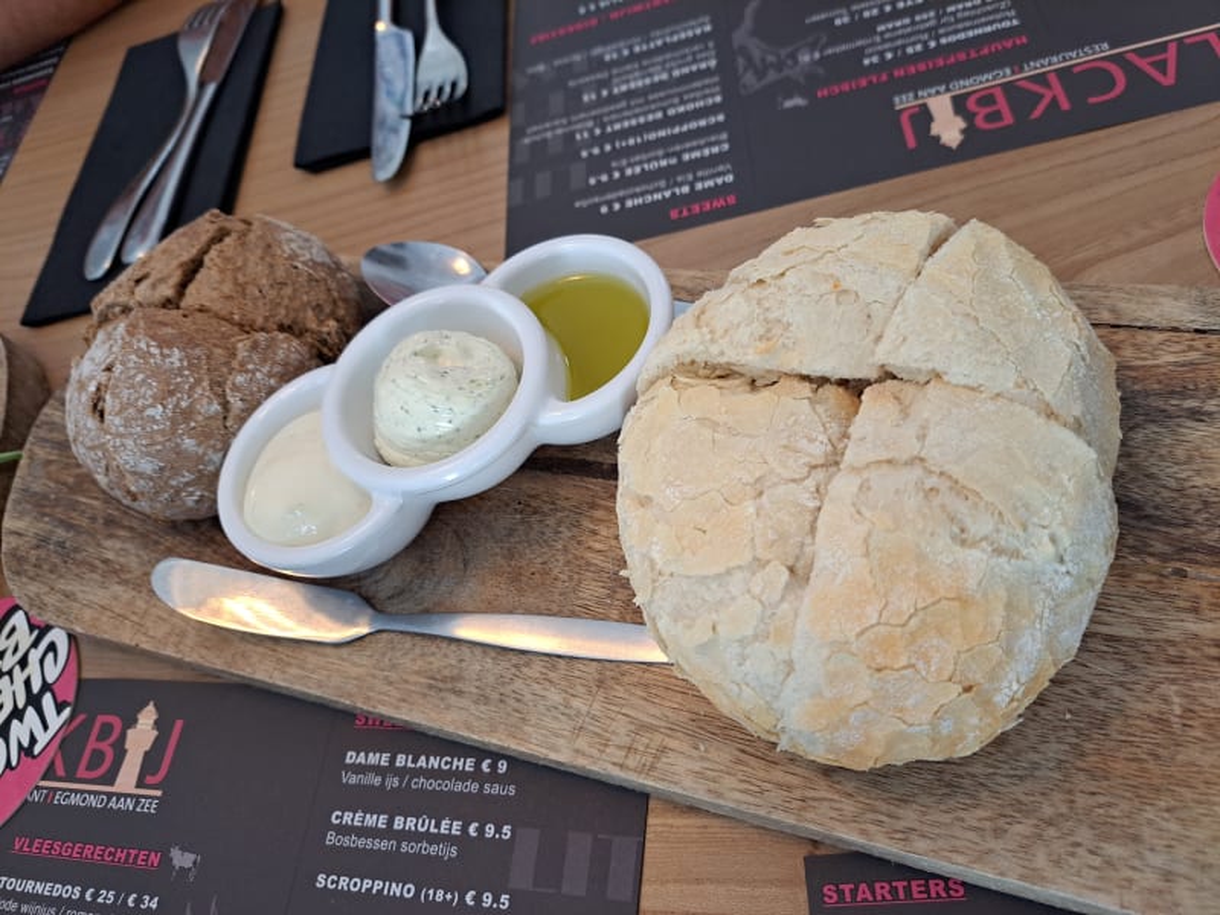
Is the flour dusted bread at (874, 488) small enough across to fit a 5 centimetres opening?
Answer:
No.
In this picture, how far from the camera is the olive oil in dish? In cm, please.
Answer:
31.8
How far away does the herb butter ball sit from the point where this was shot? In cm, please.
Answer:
28.4
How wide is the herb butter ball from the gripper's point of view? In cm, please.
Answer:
4.3
